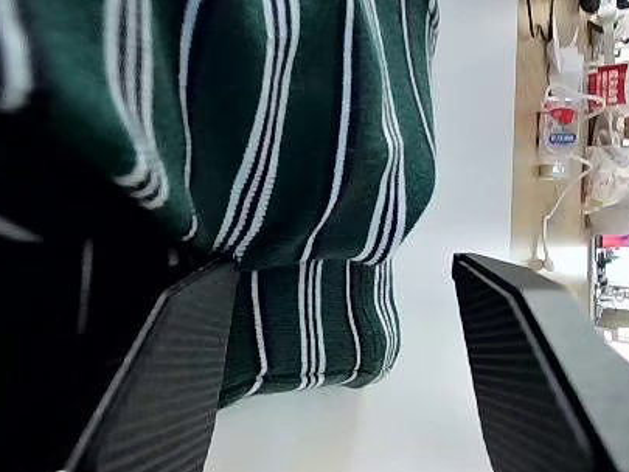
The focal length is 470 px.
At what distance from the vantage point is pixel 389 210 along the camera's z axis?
121 mm

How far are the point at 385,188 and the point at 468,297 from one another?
3.8cm

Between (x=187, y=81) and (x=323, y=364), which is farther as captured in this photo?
(x=323, y=364)

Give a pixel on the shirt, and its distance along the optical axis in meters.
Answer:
[246, 22], 0.088 meters

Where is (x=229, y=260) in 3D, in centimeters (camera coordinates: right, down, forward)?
(-1.7, 0.5, 9.8)

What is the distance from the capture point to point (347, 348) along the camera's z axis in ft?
0.453

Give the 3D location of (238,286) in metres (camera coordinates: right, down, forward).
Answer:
(-0.017, 0.012, 0.109)

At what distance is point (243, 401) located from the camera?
122mm

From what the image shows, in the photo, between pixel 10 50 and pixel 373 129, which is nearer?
pixel 10 50

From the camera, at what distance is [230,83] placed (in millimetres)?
90

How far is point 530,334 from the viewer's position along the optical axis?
0.064 meters

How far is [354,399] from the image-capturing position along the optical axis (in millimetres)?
168

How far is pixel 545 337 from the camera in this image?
0.061 metres

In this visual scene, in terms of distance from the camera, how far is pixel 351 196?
11.1 cm

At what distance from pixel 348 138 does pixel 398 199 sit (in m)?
0.024

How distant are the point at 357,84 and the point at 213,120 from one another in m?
0.036

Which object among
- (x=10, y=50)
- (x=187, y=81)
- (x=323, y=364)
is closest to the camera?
(x=10, y=50)
